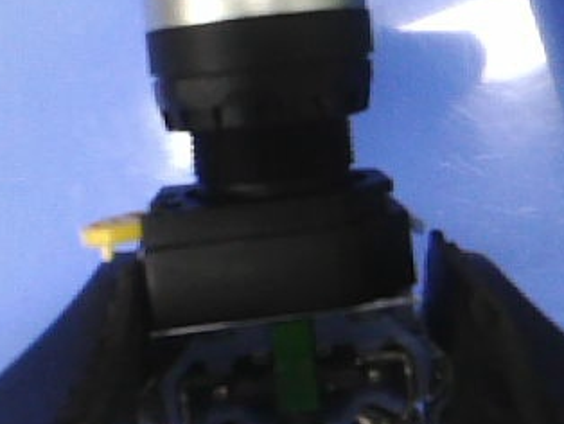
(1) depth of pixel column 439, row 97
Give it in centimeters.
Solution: about 17.6 cm
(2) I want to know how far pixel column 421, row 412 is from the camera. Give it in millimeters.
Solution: about 114 mm
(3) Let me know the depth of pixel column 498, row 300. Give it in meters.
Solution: about 0.104 m
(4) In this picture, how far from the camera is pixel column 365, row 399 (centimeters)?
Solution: about 11.2 cm
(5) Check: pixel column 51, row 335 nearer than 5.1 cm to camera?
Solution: no
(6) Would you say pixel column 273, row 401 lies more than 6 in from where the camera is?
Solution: no
